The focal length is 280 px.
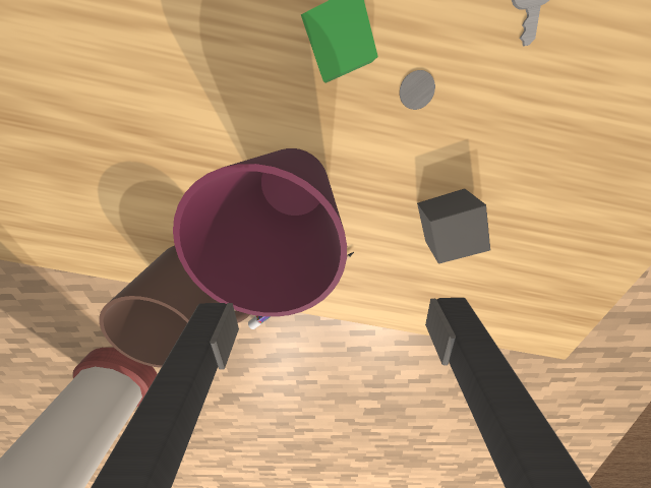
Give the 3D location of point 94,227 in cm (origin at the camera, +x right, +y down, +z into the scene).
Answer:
(-21.1, -1.5, 25.4)

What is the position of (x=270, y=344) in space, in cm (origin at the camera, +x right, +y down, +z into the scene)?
(-6.4, 11.5, 32.0)

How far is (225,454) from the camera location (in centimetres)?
44.6

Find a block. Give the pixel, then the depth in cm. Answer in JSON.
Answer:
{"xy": [340, 37], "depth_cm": 15.3}

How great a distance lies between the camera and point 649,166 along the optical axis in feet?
0.69

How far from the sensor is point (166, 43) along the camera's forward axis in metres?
0.18

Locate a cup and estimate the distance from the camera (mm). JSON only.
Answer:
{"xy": [262, 234], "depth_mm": 202}

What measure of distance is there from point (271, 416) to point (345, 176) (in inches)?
13.80

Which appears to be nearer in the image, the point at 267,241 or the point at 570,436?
the point at 267,241

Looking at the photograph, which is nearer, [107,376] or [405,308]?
[405,308]

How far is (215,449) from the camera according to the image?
0.44m

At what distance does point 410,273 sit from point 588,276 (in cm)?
16.2

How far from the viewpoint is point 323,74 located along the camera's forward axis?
6.36 inches

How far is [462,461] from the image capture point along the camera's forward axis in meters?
0.42

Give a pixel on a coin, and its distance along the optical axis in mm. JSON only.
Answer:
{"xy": [417, 89], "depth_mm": 190}

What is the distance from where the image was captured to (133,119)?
209 mm

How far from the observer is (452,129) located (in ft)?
0.67

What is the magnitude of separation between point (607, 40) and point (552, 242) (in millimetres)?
145

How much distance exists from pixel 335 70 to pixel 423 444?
483mm

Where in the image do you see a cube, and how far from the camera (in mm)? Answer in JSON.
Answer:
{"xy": [455, 226], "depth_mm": 198}

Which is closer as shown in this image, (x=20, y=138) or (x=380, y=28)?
(x=380, y=28)

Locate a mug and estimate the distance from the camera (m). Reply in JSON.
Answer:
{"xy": [149, 320], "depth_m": 0.250}
